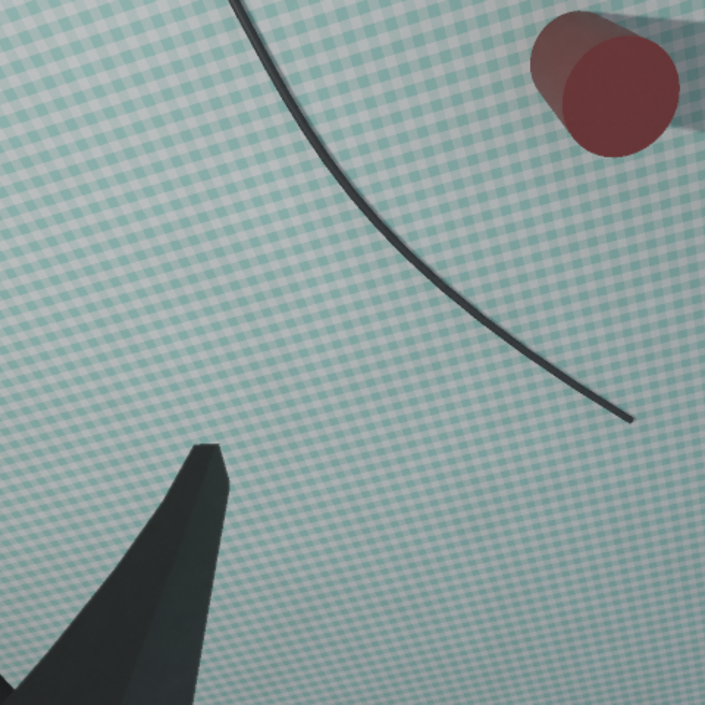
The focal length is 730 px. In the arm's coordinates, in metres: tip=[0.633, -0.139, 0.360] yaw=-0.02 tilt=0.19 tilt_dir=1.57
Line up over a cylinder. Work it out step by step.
Cylinder: pixel (605, 82)
Where the gripper would land: (440, 100)
Offset right in the image ~ 0.057 m
Offset up in the image ~ 0.023 m
Image right, in the arm's axes = (cos(yaw), sin(yaw)) = (cos(-0.02), sin(-0.02)) = (1.000, -0.020)
Image up, in the arm's axes = (-sin(yaw), cos(yaw)) = (0.020, 1.000)
Move = offset right * image right + offset up * image up = 0.057 * (1.000, -0.020) + 0.023 * (0.020, 1.000) = (0.057, 0.022) m
Goal = tip + move = (0.633, -0.139) + (0.057, 0.022) = (0.690, -0.117) m
Length of the move = sqrt(0.057**2 + 0.022**2) = 0.061 m
Lined up to begin with (within 0.02 m)? 0.061 >= 0.02, so no
